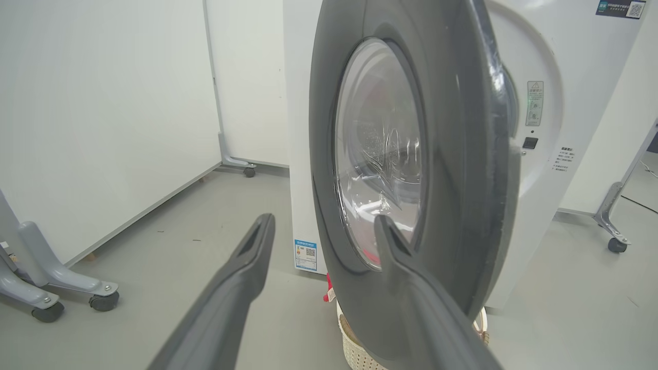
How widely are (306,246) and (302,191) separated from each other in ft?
0.562

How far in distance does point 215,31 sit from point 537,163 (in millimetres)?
1320

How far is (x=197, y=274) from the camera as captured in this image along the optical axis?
76.3 cm

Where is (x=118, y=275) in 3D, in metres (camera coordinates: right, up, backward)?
(-0.640, -0.231, -0.737)

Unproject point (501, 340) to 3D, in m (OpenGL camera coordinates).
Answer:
(0.431, -0.356, -0.613)

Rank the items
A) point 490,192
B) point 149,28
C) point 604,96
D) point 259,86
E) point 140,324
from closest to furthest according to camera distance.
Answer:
point 490,192
point 604,96
point 140,324
point 149,28
point 259,86

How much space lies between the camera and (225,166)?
146.2 cm

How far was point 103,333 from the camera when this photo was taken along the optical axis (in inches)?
22.76

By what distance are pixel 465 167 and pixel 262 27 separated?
1.238 metres

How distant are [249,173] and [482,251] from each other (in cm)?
143.4

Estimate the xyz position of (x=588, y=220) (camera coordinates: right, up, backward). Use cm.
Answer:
(126.0, -10.5, -116.5)

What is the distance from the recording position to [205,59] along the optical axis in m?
1.134

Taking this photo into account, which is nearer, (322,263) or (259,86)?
(322,263)

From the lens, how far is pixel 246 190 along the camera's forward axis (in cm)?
127.4

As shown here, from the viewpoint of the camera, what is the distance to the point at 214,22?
1.091 meters

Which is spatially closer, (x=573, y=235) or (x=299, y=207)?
(x=299, y=207)

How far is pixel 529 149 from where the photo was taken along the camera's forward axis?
1.586 ft

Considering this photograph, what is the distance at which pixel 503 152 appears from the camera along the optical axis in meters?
0.113

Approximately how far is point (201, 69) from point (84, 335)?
3.522 feet

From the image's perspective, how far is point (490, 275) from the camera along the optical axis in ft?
0.422

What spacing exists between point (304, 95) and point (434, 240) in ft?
1.504

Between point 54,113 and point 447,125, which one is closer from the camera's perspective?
point 447,125

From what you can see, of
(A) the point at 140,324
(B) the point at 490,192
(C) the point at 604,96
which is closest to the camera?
(B) the point at 490,192
